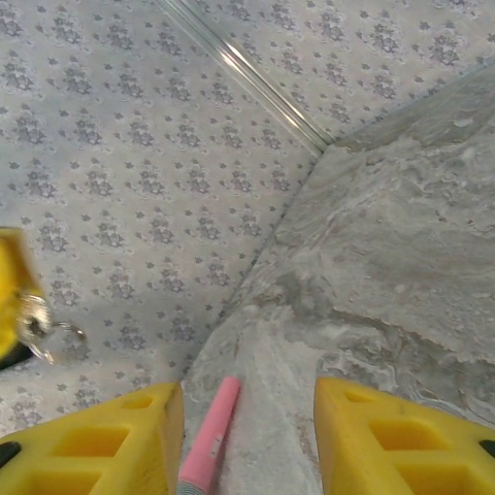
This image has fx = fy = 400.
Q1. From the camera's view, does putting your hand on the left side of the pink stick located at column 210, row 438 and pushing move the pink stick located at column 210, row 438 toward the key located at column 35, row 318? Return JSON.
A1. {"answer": "no"}

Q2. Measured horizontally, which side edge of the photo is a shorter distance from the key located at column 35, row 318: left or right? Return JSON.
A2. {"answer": "left"}

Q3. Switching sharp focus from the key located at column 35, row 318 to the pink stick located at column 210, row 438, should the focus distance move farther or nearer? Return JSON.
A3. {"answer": "farther"}

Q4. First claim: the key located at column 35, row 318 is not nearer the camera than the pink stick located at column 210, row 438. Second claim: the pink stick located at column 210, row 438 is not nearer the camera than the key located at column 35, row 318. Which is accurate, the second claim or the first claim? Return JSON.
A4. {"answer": "the second claim"}

